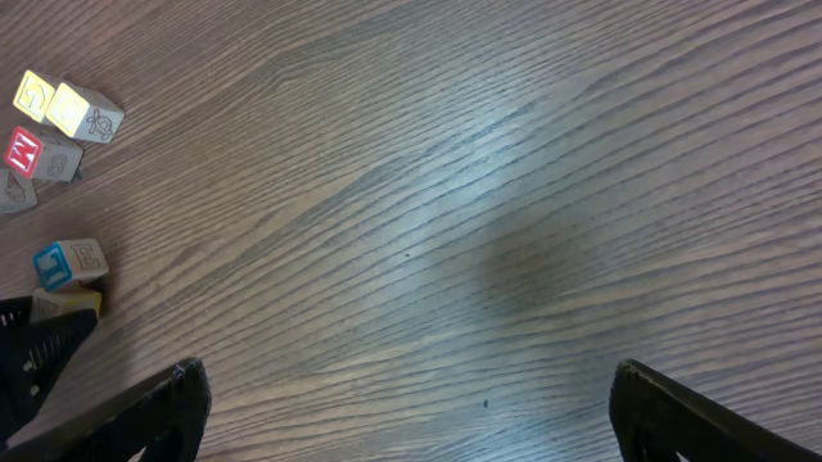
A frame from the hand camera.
the pale block at (44, 154) left/right of gripper = left
fingertips to the pale block at (44, 154) along approach axis (meters) = 0.233
